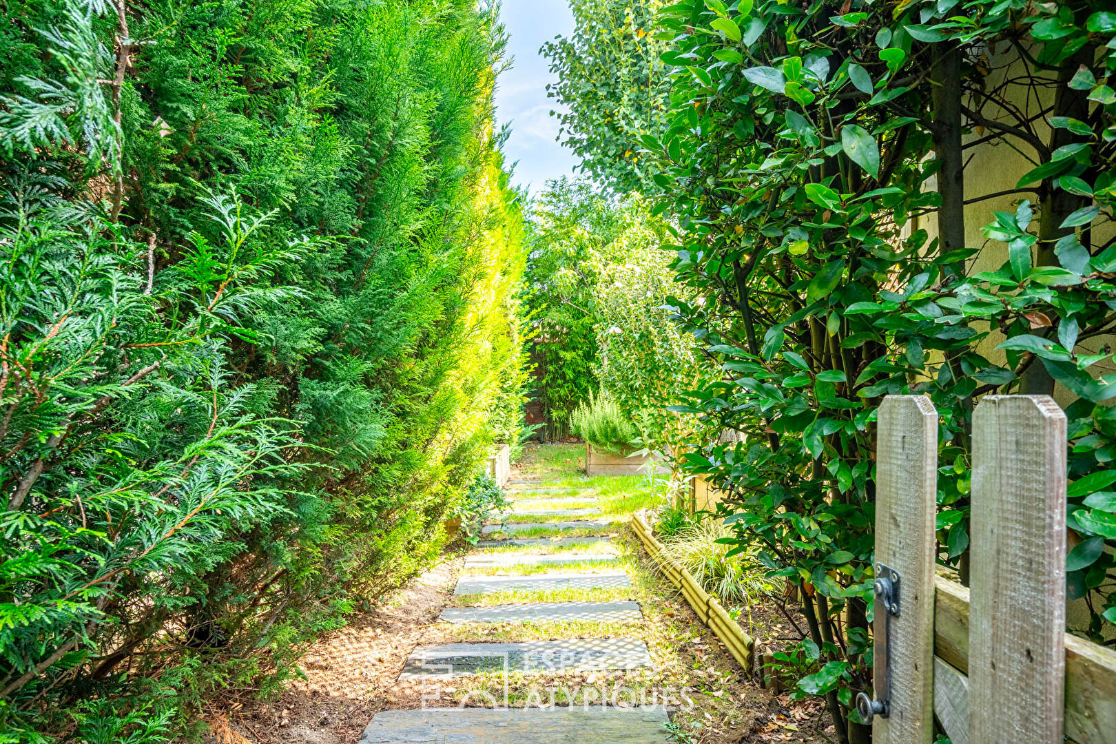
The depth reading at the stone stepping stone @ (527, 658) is one hundred ninety-six centimetres.
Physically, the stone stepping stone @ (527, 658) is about sixty-nine centimetres in length.
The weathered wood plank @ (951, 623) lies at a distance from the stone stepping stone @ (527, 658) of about one hundred thirty-nine centimetres.
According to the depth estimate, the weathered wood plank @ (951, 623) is seventy-nine centimetres from the camera.
